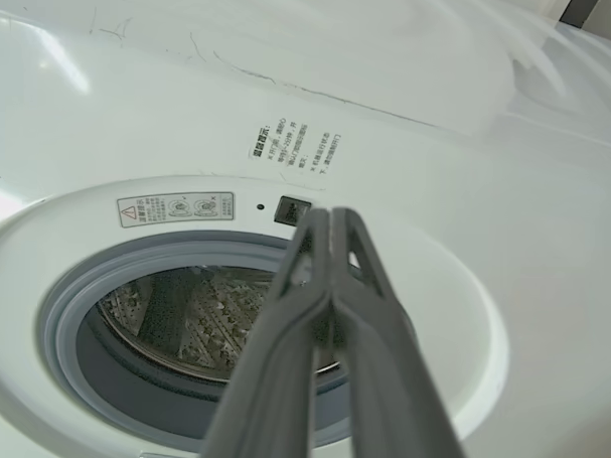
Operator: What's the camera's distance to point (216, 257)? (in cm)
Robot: 38.2 centimeters
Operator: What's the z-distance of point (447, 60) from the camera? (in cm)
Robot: 39.5 centimeters
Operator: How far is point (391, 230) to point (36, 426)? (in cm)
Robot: 44.6 centimeters
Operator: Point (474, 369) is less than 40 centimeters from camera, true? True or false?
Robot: False
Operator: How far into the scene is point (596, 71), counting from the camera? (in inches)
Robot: 21.4 inches
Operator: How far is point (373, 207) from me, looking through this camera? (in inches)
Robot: 12.8 inches
